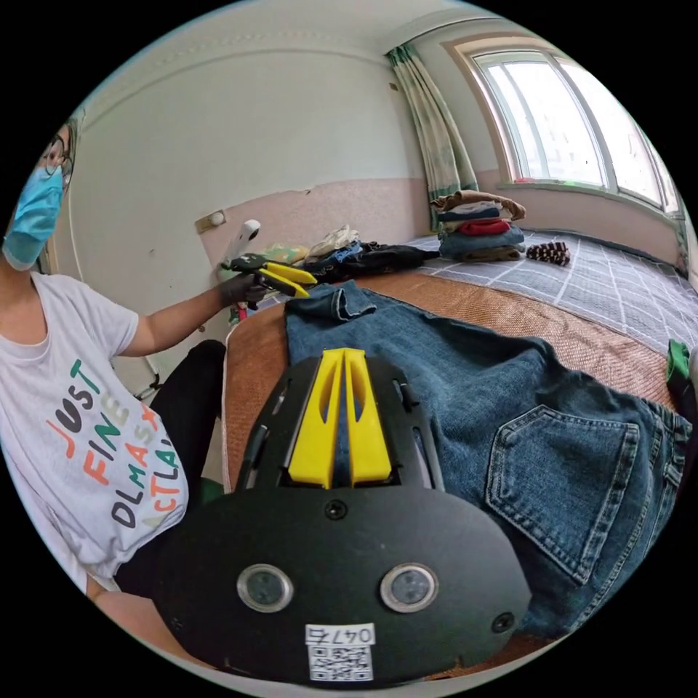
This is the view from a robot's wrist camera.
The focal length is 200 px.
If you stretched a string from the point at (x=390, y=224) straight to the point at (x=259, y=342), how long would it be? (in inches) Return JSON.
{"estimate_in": 94.3}
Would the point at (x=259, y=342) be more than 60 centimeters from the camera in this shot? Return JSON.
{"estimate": true}
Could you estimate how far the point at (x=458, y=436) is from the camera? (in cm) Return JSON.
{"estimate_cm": 25.6}
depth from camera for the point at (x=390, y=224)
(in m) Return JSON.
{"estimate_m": 2.290}
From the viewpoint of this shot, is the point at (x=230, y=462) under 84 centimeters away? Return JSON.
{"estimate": true}
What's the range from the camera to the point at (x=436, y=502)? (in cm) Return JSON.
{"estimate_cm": 4.7}
